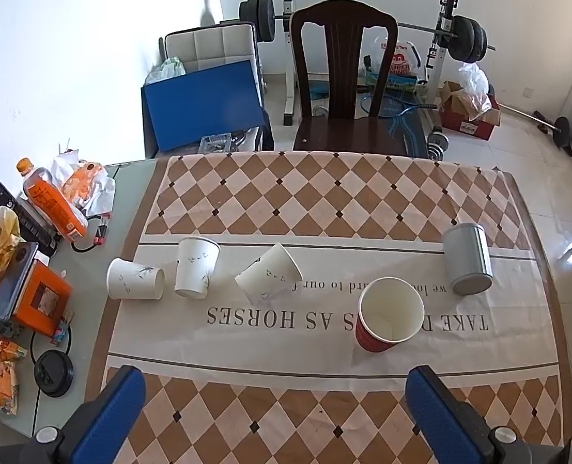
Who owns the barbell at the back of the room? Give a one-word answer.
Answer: Unknown
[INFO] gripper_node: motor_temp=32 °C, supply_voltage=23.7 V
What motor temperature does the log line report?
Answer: The log line reports a motor temperature of 32 °C.
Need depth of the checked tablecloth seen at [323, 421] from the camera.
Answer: Roughly 39.9 cm.
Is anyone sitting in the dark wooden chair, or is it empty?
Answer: The dark wooden chair is empty.
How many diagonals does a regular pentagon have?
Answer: A regular pentagon has five diagonals.
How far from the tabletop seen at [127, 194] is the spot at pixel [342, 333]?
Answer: Roughly 57.5 cm.
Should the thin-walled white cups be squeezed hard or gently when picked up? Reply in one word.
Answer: Gently
